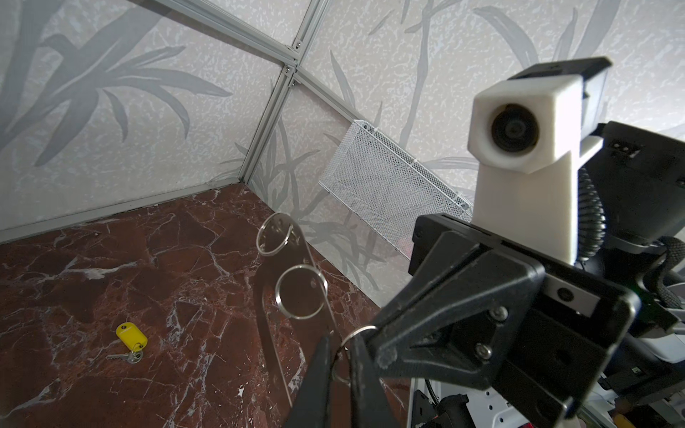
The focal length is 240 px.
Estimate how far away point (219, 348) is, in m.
0.411
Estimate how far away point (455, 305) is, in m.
0.099
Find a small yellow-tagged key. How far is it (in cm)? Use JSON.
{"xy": [129, 333], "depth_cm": 35.6}
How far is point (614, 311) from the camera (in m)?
0.098
